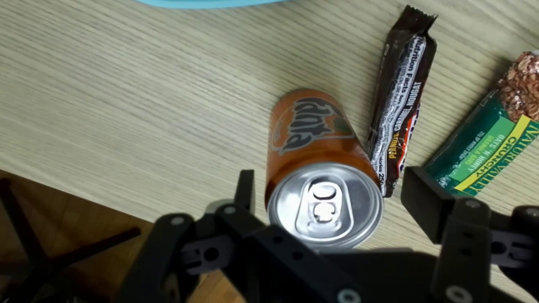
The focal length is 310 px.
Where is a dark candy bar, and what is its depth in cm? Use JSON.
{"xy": [400, 105], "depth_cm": 20.0}
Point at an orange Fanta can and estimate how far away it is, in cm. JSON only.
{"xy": [311, 126], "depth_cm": 16.5}
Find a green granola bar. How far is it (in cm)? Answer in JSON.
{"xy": [484, 151], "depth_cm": 21.5}
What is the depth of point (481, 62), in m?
0.21
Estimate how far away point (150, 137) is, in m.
0.24
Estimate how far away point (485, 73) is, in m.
0.21
